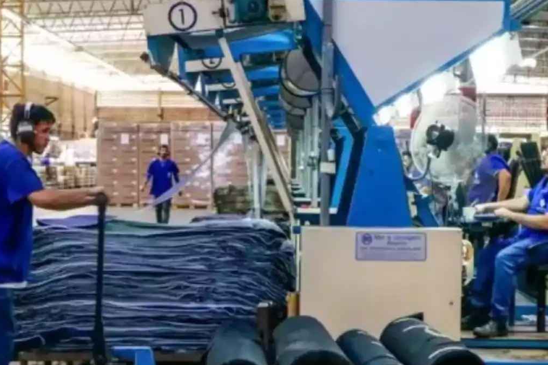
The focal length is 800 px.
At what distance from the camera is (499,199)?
8.00m

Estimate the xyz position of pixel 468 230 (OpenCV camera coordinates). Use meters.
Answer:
(1.47, 0.36, 6.04)

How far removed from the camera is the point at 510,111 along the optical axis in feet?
99.1

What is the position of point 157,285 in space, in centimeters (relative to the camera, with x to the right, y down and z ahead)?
(-75, 66, 517)

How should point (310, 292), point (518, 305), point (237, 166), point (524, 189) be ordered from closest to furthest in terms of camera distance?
point (310, 292), point (518, 305), point (524, 189), point (237, 166)

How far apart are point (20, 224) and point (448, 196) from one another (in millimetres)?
4369

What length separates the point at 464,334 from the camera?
17.2 feet

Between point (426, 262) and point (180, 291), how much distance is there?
1.78 meters

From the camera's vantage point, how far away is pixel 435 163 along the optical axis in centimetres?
591

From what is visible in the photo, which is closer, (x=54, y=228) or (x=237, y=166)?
(x=54, y=228)

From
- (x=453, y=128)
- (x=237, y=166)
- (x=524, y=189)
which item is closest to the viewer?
(x=453, y=128)

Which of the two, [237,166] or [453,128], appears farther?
[237,166]

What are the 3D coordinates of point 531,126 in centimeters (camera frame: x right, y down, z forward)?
(948, -205, 2930)

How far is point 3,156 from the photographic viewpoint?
3783mm

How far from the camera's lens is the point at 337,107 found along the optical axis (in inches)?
161

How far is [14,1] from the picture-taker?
21307mm

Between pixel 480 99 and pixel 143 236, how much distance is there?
6.86 meters

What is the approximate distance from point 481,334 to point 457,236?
1.41m

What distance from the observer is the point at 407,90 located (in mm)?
4052

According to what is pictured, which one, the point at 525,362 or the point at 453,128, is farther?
the point at 453,128

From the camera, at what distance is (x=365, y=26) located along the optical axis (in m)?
4.05

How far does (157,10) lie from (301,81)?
1.67m

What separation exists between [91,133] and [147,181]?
1803 centimetres
